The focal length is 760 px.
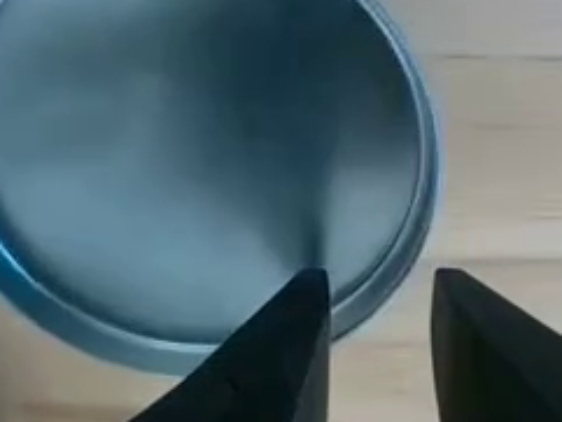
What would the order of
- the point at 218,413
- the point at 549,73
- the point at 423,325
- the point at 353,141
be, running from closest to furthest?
the point at 218,413 < the point at 353,141 < the point at 549,73 < the point at 423,325

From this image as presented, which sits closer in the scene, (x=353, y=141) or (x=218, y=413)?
(x=218, y=413)

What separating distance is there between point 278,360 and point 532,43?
0.468ft

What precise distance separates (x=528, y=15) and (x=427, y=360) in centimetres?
11.1

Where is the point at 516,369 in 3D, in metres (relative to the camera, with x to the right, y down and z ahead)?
(0.023, 0.015, 0.073)

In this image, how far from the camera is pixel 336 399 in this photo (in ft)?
0.813

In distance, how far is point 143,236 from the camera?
12.4 cm

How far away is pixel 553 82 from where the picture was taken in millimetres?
194

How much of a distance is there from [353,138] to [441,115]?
3.68 inches

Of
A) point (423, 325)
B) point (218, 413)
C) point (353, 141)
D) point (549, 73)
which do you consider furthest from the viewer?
point (423, 325)

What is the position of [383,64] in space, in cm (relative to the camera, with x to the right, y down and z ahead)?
(1.5, -2.1, 10.7)

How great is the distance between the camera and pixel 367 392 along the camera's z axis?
9.67 inches

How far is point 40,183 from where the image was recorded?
12.1cm

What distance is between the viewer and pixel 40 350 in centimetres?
24.1

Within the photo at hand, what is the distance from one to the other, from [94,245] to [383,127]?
5.1 cm

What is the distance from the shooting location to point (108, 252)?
12.5 centimetres

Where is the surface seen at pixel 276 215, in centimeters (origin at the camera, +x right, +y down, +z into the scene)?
(-0.1, 0.1, 12.0)

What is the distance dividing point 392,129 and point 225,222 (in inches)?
1.21

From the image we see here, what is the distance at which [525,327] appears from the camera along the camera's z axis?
8.5 cm

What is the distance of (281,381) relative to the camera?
0.071 metres

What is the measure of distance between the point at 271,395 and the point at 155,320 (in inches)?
2.51

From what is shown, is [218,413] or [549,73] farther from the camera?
[549,73]
